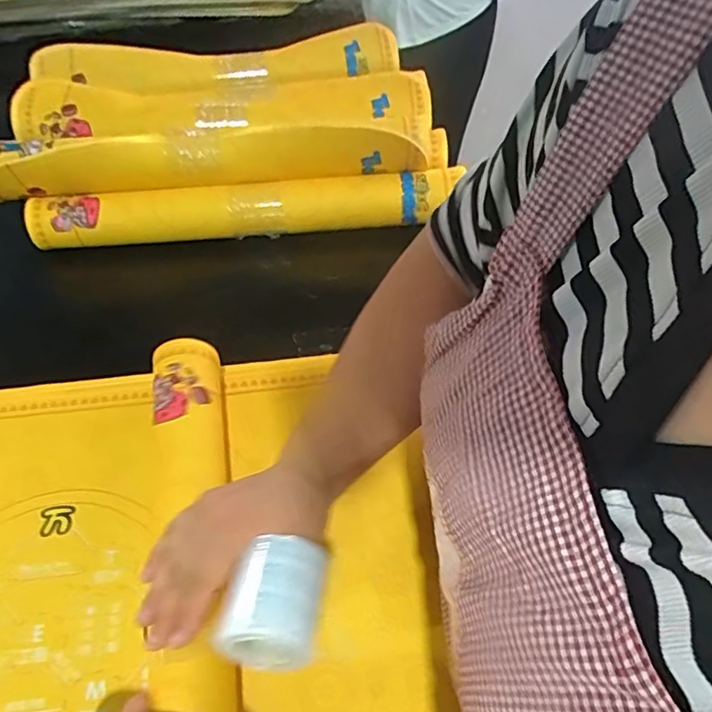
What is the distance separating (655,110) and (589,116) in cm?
2.8

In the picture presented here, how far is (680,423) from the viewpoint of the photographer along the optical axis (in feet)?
0.602

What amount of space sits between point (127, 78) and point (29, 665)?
800 mm

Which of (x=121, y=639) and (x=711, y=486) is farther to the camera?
(x=121, y=639)

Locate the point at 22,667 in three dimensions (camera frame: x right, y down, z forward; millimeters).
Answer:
(-253, 237, 402)

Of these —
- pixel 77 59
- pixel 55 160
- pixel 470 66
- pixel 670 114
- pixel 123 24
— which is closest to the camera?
pixel 670 114

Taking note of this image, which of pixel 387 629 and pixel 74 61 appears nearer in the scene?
pixel 387 629

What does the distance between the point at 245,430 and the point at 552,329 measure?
0.365 m

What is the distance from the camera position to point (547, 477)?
21.8 cm

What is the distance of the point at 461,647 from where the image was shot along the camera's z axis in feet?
0.844

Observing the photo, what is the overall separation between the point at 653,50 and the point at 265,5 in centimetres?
100.5

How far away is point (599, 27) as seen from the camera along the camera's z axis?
0.251 meters

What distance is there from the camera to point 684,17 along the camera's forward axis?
0.201 meters

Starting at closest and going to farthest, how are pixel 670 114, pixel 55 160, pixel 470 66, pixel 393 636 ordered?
pixel 670 114 < pixel 393 636 < pixel 55 160 < pixel 470 66

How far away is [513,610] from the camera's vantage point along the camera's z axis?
8.67 inches

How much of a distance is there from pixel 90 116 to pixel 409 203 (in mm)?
420

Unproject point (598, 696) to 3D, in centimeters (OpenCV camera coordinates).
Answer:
(8.1, 11.4, 17.7)

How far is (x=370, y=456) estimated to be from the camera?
0.410 m

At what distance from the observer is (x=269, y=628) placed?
31.5 cm

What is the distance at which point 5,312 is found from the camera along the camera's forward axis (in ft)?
2.361

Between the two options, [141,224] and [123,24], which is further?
[123,24]

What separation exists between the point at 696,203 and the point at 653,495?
9.9 centimetres

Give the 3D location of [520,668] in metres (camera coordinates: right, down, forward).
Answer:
(0.065, 0.123, 0.208)
